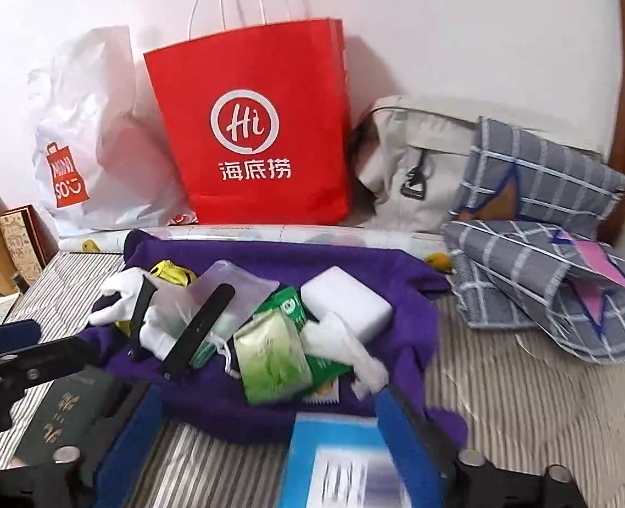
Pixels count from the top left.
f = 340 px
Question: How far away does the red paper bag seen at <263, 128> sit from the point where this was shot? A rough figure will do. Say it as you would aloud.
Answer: Fifteen inches

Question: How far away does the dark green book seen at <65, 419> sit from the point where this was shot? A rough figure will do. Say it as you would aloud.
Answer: Seven inches

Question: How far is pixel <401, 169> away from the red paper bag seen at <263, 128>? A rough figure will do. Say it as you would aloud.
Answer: Seven inches

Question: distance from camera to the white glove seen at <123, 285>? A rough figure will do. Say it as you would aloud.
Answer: Twelve inches

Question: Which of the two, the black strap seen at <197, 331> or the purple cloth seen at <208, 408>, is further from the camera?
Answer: The black strap

